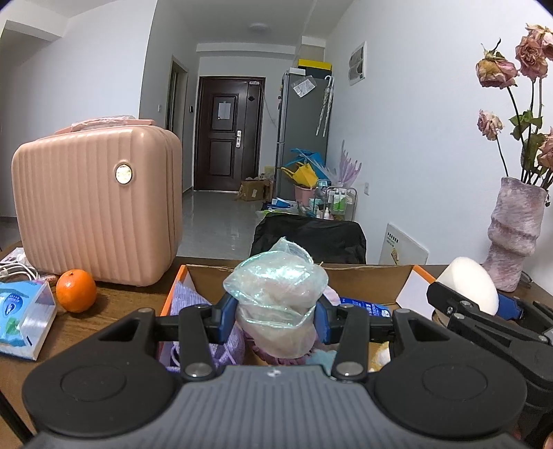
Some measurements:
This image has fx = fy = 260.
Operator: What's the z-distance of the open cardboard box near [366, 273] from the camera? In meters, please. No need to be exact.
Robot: 0.3 m.
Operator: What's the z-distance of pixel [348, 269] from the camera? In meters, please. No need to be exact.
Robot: 0.3 m.
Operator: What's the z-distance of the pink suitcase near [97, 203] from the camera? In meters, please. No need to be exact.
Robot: 0.3 m.
